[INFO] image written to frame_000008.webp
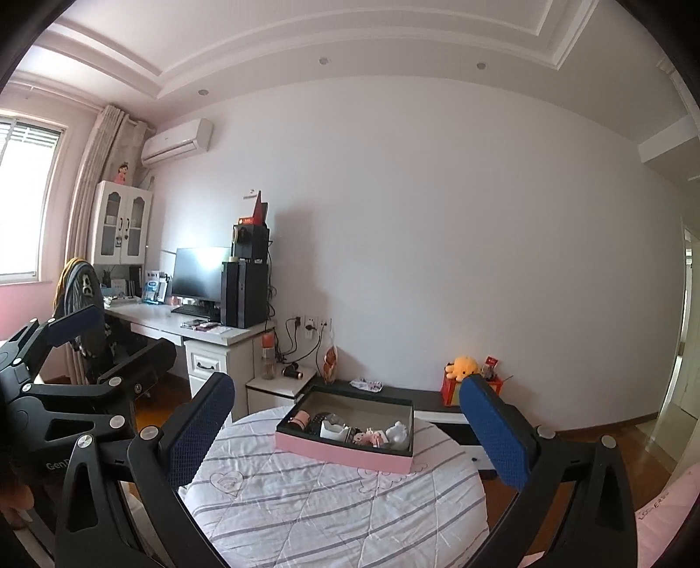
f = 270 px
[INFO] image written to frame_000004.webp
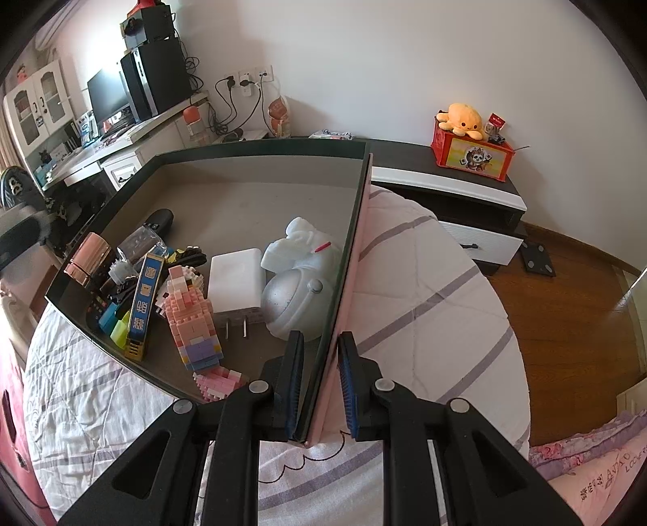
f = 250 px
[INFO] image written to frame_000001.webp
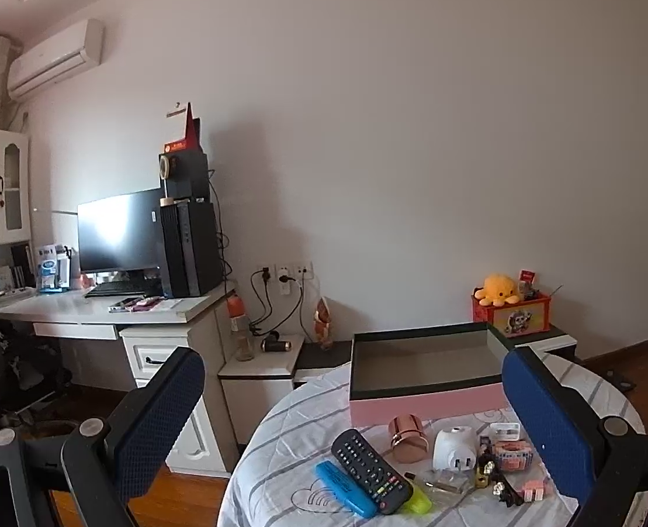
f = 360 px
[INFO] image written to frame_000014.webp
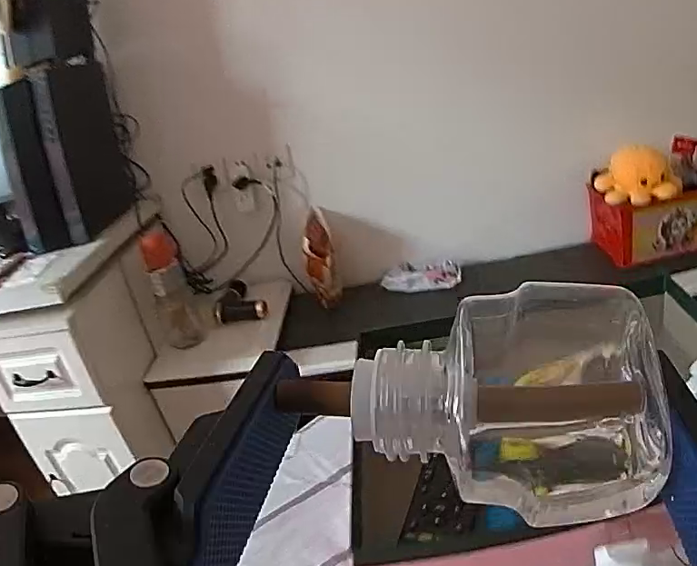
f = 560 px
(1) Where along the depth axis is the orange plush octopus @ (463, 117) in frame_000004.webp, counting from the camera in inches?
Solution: 26.0 inches
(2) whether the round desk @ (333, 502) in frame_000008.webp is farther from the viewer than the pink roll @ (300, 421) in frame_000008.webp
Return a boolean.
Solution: false
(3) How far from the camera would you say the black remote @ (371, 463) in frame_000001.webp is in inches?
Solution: 14.3 inches
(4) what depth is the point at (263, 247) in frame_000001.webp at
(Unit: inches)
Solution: 63.9 inches
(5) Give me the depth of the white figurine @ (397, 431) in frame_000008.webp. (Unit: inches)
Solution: 20.5 inches
